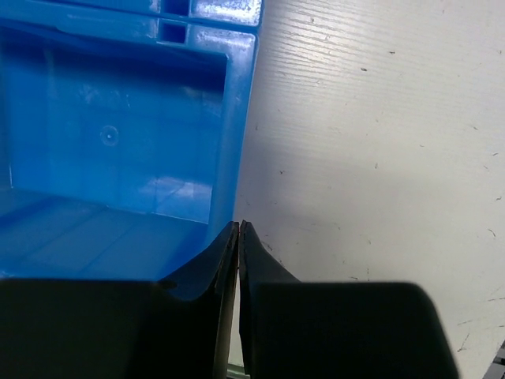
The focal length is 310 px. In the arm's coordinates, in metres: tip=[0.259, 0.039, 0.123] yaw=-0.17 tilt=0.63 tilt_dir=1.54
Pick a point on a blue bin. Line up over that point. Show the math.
Blue bin: pixel (125, 95)
Spot straight below the gripper: (259, 179)
Gap right in the picture ≈ -0.108 m
Gap up in the picture ≈ 0.068 m
Picture right, in the arm's axes = (cos(yaw), sin(yaw)) = (cos(-0.17), sin(-0.17)) = (0.986, -0.169)
Picture up, in the arm's axes = (-sin(yaw), cos(yaw)) = (0.169, 0.986)
Move = gap right · picture right + gap up · picture up = -0.108 · (0.986, -0.169) + 0.068 · (0.169, 0.986) = (-0.095, 0.085) m
Target = tip + move = (0.259, 0.039) + (-0.095, 0.085) = (0.164, 0.124) m
Distance to move = √((-0.095)² + 0.085²) = 0.127 m
Already lined up (within 0.02 m)? 0.127 ≥ 0.02, so no
